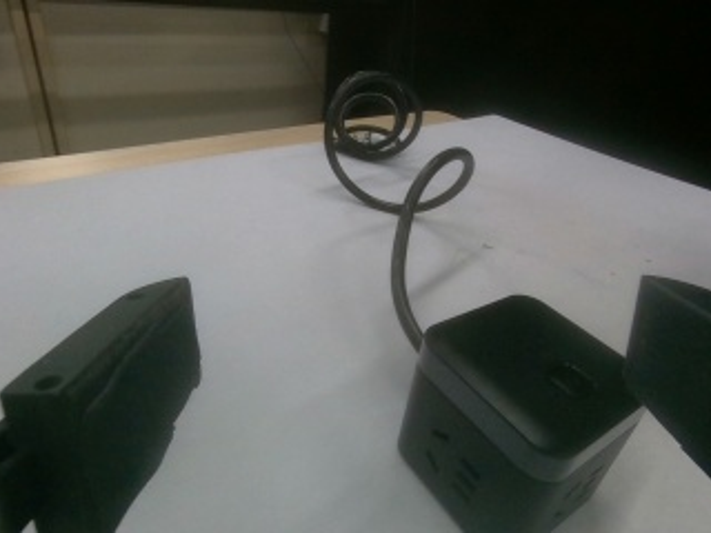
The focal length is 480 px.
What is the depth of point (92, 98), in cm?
127.9
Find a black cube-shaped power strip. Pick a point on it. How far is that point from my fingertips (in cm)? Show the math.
Where the fingertips would meet: pixel (405, 298), depth ≈ 11.4 cm
Black cube-shaped power strip: pixel (523, 416), depth ≈ 13.5 cm
Ahead = object depth − fingertip depth = 13.5 − 11.4 = 2.1 cm
Right of the fingertips ≈ 3.5 cm
Down from the fingertips ≈ 3.5 cm
Total distance = √(ahead² + right² + down²) = √(2.1² + 3.5² + 3.5²) = 5.4 cm
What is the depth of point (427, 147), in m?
0.501
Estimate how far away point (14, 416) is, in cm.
5.6
